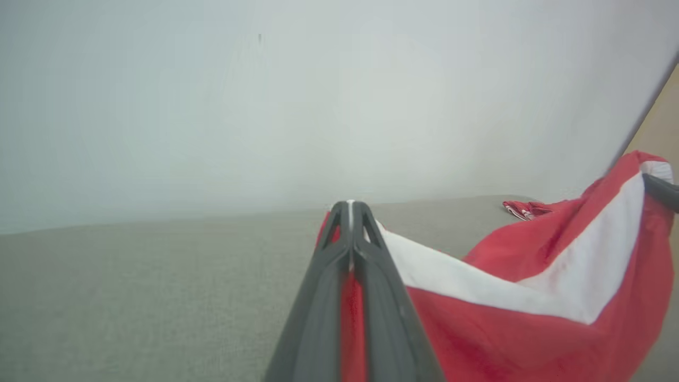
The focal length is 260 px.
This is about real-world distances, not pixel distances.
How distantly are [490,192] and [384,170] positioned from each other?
44.1 centimetres

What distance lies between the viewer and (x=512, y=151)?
0.799 m

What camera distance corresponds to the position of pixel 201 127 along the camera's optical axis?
46.5cm

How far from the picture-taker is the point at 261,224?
1.138ft

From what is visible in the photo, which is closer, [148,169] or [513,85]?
[148,169]

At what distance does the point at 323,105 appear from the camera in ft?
1.728

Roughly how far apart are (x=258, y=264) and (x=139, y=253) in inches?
5.10

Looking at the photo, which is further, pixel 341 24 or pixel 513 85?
pixel 513 85

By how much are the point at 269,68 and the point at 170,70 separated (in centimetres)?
16.1

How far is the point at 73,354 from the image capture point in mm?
177

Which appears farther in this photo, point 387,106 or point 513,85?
point 513,85

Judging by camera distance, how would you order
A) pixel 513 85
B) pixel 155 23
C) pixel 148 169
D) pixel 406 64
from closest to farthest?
pixel 155 23
pixel 148 169
pixel 406 64
pixel 513 85

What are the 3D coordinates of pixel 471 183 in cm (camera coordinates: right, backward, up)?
(42.0, -80.0, 5.9)

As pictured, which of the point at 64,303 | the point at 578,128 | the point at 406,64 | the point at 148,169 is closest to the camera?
the point at 64,303

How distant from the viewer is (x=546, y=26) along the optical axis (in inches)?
24.37

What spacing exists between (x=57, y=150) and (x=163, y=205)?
0.594 ft

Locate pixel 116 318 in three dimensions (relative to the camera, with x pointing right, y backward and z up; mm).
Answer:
(-184, -205, -98)

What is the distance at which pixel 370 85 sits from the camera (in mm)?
541

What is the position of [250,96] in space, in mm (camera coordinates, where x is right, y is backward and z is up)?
(-160, -472, 193)

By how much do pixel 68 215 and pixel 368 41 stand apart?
0.652 metres

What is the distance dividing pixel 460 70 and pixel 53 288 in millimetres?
773

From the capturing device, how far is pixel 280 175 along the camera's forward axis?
56.6cm

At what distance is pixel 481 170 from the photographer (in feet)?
2.595
